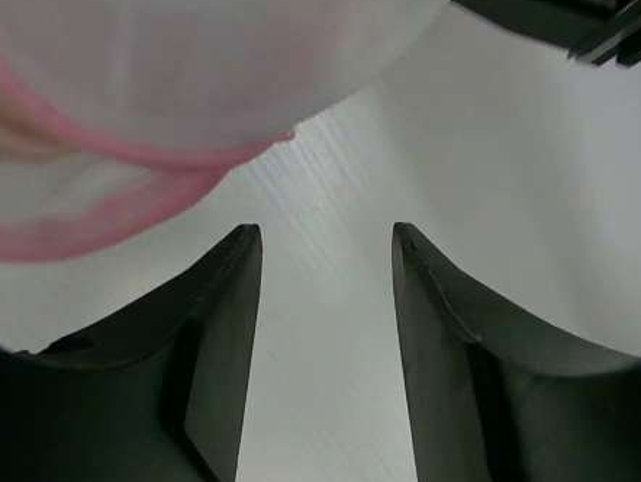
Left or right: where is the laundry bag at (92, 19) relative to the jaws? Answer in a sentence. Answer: The lateral correction needed for the laundry bag at (92, 19) is to the left.
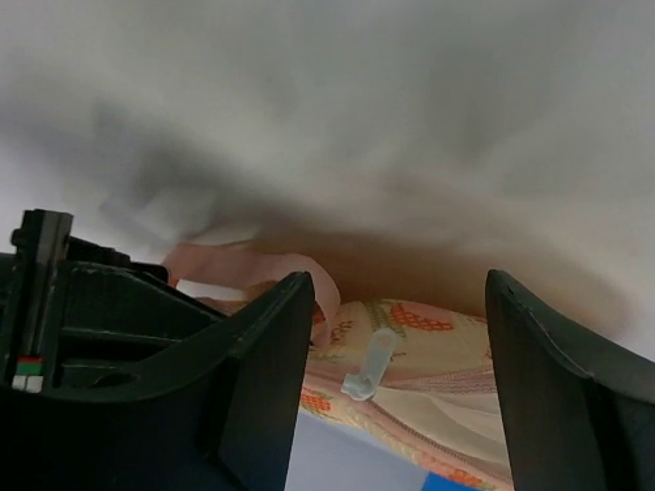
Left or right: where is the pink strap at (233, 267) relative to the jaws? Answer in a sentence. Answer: The lateral correction needed for the pink strap at (233, 267) is to the left.
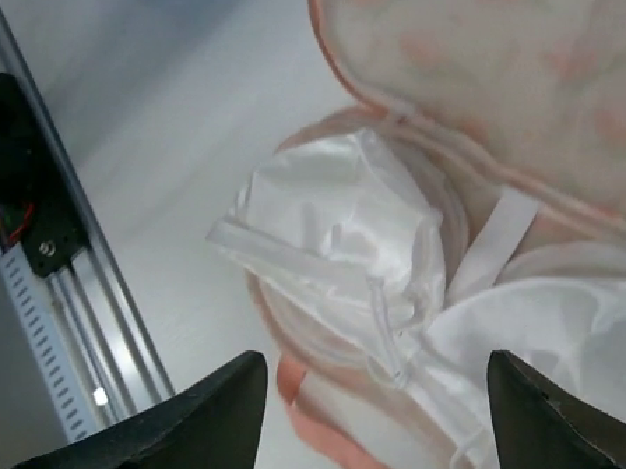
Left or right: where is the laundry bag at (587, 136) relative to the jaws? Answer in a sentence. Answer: The lateral correction needed for the laundry bag at (587, 136) is to the right.
